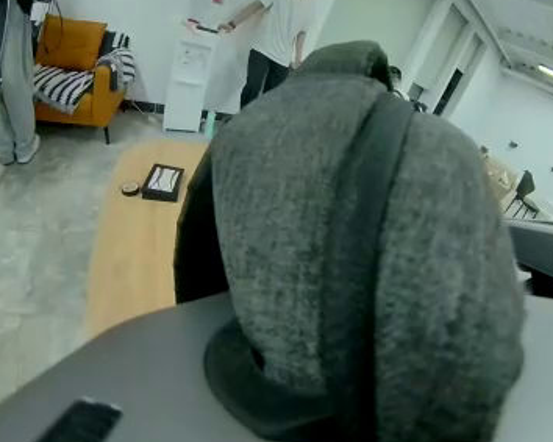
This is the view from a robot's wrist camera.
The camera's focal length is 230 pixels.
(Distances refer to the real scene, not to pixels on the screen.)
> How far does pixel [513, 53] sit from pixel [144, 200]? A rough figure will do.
19 ft
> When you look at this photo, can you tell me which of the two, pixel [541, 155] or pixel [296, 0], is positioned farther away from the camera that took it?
pixel [541, 155]
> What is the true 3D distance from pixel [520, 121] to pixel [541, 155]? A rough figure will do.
3 ft
